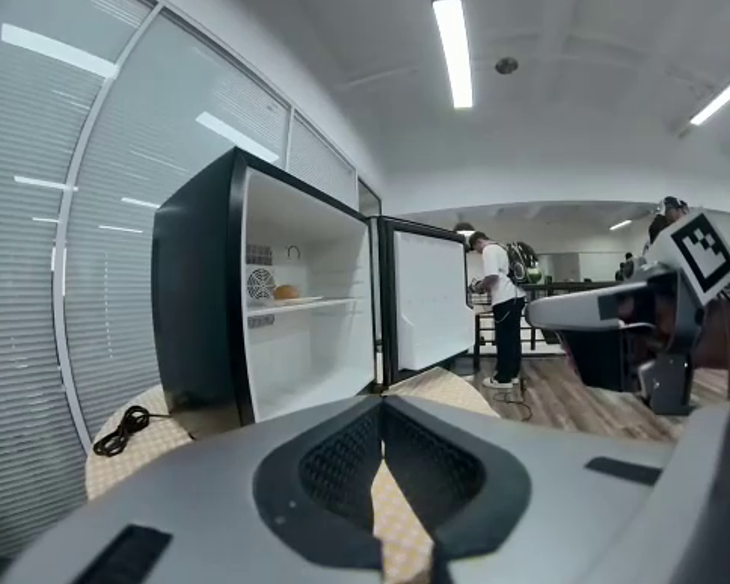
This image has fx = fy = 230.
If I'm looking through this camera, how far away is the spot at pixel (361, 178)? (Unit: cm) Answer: 251.2 cm
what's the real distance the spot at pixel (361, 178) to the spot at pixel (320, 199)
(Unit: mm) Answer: 2400 mm
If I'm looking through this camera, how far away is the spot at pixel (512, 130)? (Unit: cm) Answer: 242.7 cm
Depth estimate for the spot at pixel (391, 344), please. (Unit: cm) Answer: 59.0 cm
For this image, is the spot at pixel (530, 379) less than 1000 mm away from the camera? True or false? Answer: False
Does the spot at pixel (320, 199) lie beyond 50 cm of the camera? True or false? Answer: False
